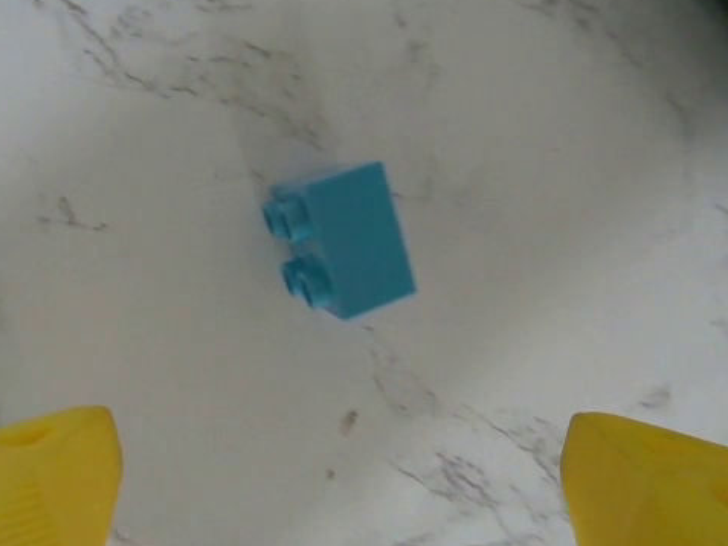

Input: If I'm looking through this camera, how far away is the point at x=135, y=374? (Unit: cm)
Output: 14.7 centimeters
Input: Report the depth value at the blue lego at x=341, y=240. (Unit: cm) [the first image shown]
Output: 13.0 centimeters
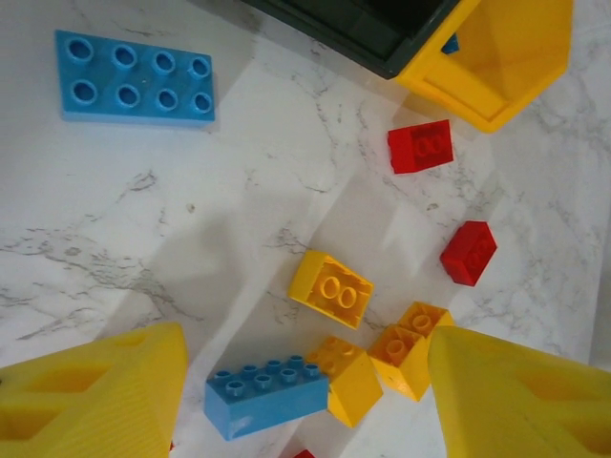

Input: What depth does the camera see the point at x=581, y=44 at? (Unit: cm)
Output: 46.5 centimeters
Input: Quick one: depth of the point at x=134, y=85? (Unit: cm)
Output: 15.8 centimeters
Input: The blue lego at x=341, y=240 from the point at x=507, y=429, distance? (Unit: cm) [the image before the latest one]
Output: 9.9 centimeters
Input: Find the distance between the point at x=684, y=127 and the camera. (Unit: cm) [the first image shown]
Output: 20.4 centimeters
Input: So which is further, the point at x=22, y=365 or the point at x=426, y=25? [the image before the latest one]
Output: The point at x=426, y=25
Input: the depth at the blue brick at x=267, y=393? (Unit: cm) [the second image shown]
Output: 19.3 centimeters
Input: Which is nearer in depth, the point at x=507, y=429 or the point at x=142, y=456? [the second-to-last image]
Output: The point at x=142, y=456
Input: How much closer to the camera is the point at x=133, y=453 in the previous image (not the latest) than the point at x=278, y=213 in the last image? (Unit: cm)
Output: 7.7 centimeters
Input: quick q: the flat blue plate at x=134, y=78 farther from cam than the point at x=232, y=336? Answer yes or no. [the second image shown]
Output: No
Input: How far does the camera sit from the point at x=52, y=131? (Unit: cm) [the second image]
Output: 16.0 centimeters
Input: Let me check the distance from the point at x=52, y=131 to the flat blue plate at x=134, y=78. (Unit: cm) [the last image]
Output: 4.2 centimeters
